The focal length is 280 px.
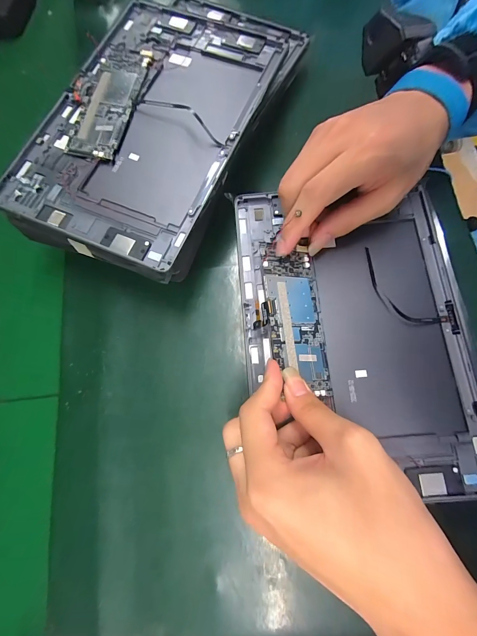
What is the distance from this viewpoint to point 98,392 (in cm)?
23.8

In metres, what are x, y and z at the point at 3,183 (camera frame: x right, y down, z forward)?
(-0.194, -0.109, 0.242)

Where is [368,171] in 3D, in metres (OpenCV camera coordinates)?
(0.085, -0.094, 0.193)

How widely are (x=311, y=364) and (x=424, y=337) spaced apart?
0.332ft

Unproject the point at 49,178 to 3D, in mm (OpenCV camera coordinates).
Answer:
(-159, -115, 246)

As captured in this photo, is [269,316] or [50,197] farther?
[50,197]

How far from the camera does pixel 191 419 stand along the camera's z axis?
0.23 m

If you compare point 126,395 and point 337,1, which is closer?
point 126,395

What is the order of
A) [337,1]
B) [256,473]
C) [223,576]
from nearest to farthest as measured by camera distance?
[256,473]
[223,576]
[337,1]

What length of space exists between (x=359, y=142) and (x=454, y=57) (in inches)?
4.57

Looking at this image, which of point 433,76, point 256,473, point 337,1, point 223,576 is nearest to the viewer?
point 256,473

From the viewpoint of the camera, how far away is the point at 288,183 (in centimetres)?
21.1

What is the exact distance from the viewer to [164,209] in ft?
0.78

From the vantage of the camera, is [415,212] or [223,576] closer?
[223,576]

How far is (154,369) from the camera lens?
24.6 centimetres

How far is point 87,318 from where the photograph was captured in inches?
10.14

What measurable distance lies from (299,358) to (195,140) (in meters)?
0.21

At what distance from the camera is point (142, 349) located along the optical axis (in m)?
0.25

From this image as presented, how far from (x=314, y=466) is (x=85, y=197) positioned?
259 millimetres

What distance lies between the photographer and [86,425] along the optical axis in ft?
0.75

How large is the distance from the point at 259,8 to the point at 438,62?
1.118 feet

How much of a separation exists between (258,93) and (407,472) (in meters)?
0.33

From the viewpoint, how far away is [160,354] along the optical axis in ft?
0.82
